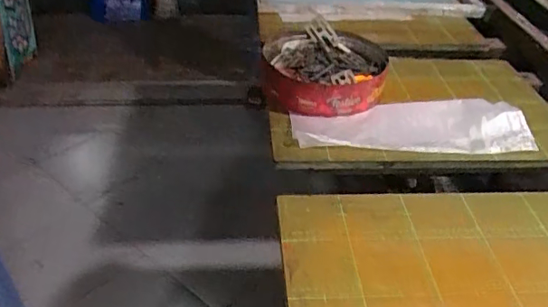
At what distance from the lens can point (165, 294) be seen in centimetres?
179.1

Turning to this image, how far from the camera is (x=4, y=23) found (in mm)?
2403

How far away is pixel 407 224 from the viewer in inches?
30.29

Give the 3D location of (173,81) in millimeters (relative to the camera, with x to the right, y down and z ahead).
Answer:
(-565, -403, 2828)

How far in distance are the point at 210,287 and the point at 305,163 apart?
42.64 inches

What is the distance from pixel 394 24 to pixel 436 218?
29.05 inches

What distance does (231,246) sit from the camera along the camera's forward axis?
1919 millimetres

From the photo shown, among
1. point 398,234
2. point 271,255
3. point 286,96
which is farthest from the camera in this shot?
point 271,255

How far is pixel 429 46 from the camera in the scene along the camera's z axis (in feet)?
4.460

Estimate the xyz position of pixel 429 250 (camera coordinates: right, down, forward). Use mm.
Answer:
(222, 139, 722)

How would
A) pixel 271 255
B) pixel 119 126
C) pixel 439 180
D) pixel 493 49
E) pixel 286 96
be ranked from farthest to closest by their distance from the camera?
pixel 119 126 > pixel 271 255 > pixel 493 49 > pixel 286 96 > pixel 439 180

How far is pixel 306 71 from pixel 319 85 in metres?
0.153

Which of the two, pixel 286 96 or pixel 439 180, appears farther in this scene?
pixel 286 96

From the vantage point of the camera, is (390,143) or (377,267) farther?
(390,143)

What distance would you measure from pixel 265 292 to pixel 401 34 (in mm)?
999

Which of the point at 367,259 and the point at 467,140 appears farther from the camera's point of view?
the point at 467,140

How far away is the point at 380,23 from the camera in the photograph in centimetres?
134.8

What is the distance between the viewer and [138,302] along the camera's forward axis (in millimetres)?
1758

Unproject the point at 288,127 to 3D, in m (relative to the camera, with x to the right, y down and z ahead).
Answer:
(0.027, -0.050, 0.975)

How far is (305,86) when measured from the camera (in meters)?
0.986

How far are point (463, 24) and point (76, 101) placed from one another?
6.062 ft

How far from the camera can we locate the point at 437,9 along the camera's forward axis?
1469 millimetres

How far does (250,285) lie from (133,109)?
1.166 meters
